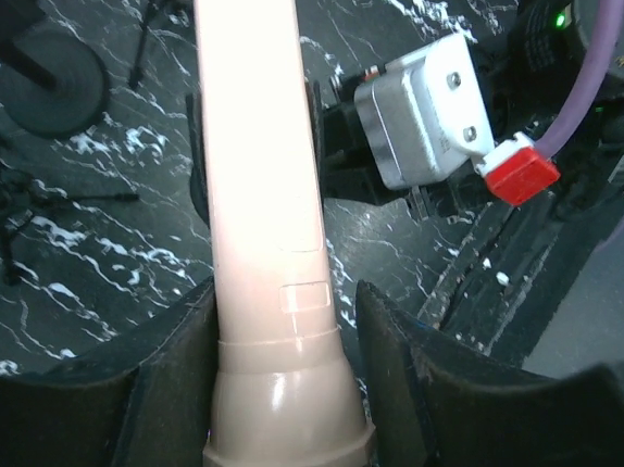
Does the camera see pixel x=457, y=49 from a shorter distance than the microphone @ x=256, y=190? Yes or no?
No.
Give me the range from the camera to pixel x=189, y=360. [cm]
The depth is 9.1 cm.
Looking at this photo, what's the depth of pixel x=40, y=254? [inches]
17.5 in from the camera.
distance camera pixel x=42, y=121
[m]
It's roughly 0.425 m from the lens.
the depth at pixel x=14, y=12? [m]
Maybe 0.256 m.
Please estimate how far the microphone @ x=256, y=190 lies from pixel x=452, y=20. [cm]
49.3 cm or so.
